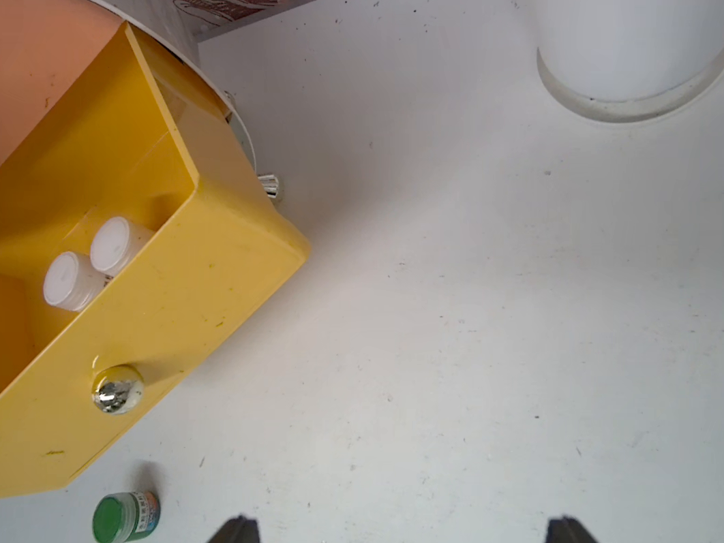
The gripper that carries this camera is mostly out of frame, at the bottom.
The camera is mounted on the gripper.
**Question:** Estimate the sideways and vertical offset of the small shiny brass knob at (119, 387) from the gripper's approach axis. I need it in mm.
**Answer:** Left 138 millimeters, down 58 millimeters

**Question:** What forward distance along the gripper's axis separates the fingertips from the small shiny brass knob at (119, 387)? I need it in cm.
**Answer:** Roughly 11.6 centimeters

